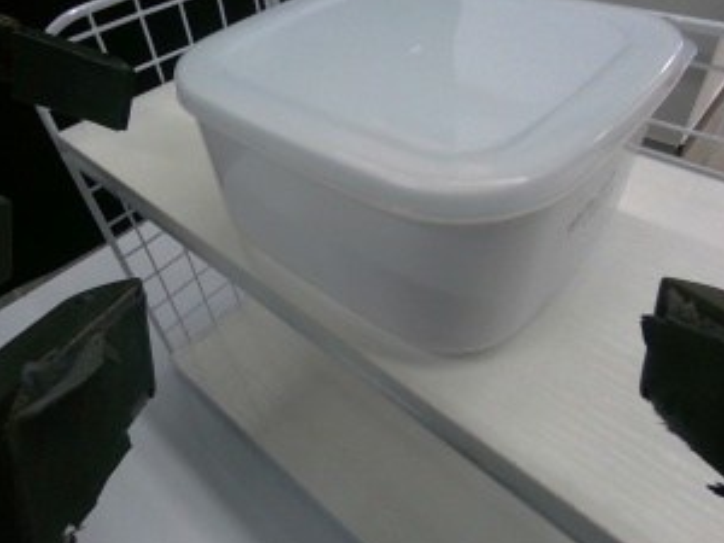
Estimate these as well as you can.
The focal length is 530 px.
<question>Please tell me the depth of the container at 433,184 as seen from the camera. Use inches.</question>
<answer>4.4</answer>
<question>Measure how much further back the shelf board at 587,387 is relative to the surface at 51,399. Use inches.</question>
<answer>3.2</answer>
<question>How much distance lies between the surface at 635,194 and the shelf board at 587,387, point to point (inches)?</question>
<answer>3.6</answer>
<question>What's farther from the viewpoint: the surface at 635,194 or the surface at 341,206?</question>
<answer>surface at 635,194</answer>
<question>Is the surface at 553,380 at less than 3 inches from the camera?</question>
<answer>No.</answer>
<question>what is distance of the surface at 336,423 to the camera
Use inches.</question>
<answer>13.6</answer>
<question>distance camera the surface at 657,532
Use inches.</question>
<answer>4.6</answer>
